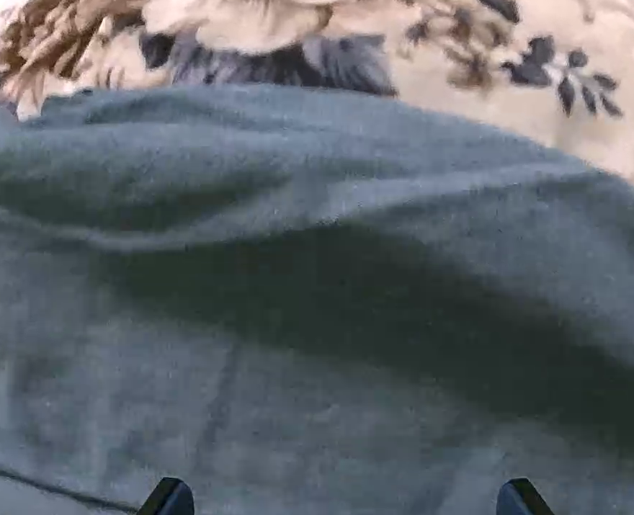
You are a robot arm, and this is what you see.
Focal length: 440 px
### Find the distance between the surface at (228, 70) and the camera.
About 9.8 in from the camera.

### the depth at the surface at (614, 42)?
I'd estimate 9.9 in.

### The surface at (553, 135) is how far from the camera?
Approximately 9.3 in.

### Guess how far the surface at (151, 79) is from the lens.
Somewhere near 10.0 in.

